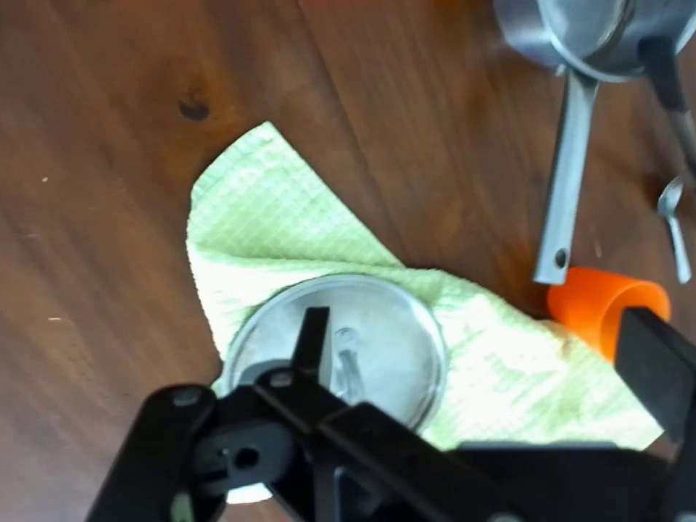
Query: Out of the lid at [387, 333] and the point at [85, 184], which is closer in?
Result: the point at [85, 184]
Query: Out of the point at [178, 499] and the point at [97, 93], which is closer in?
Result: the point at [178, 499]
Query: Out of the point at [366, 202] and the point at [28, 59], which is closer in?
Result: the point at [28, 59]
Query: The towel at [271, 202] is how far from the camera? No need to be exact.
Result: 16 in
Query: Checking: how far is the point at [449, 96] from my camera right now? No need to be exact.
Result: 17 in
